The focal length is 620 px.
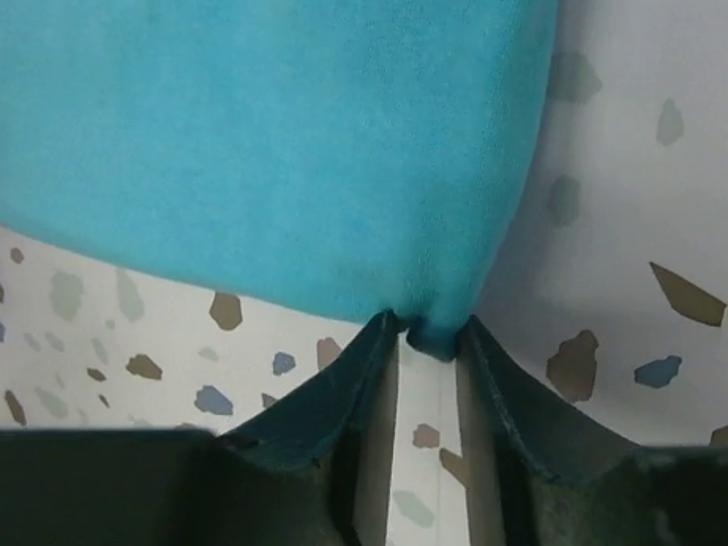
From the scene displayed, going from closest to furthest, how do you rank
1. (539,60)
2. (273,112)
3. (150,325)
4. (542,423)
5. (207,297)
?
(542,423)
(539,60)
(273,112)
(207,297)
(150,325)

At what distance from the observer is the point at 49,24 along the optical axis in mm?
174

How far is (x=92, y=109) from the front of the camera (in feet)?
0.585

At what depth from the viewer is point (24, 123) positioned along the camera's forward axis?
19.5cm

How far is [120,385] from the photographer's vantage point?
24.9 cm

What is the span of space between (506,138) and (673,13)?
0.120 ft

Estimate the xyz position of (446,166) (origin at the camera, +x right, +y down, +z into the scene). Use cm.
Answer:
(1.7, -2.2, 12.6)

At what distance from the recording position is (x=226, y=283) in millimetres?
179

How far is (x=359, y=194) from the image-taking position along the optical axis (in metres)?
0.142

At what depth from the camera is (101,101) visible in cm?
17.5

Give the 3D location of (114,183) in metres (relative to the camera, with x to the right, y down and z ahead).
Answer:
(-0.071, -0.026, 0.184)

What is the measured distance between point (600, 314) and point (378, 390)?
5.5 cm

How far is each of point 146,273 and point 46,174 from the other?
0.042m

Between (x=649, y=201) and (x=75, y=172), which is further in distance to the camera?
(x=75, y=172)

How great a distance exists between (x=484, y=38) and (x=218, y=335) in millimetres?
132

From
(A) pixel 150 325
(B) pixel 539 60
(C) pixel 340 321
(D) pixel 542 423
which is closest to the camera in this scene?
(D) pixel 542 423

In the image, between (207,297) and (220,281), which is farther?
(207,297)

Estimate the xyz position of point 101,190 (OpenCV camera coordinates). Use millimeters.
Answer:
(-76, -24, 188)

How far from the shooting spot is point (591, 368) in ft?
0.461

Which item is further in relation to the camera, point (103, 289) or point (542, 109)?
point (103, 289)

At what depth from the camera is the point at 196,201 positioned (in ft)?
0.557

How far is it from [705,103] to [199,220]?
0.125 m
